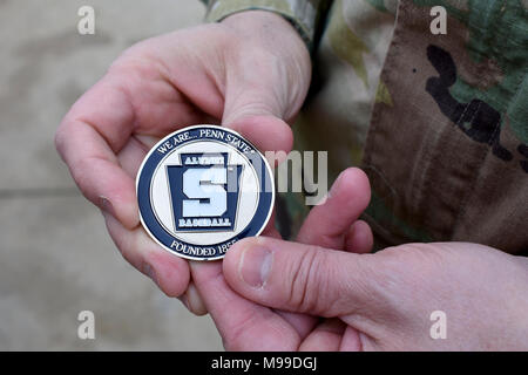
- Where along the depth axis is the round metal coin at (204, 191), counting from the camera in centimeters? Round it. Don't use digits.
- twenty-eight centimetres
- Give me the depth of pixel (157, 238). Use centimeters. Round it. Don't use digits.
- twenty-eight centimetres
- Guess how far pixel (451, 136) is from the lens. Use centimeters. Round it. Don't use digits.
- twenty-seven centimetres
